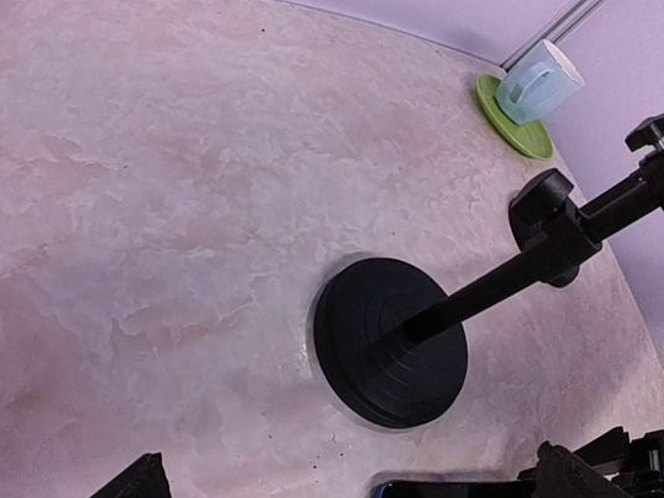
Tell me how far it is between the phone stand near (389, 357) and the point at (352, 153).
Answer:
Approximately 17.1 centimeters
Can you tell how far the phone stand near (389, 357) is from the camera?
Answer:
Approximately 24.7 centimeters
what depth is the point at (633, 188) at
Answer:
Approximately 14.3 centimeters
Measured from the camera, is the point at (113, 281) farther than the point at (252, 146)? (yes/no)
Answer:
No
